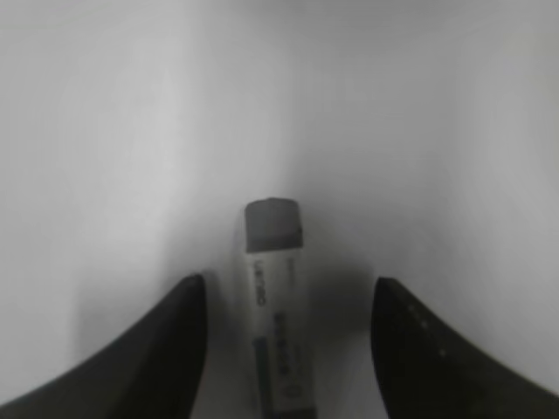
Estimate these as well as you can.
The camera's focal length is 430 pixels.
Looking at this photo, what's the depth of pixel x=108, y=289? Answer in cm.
Pixel x=108, y=289 sits about 12.0cm away.

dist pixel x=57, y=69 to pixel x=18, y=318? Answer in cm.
They're about 6.8cm apart.

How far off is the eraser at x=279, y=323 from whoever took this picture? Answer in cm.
That's 11.6cm.

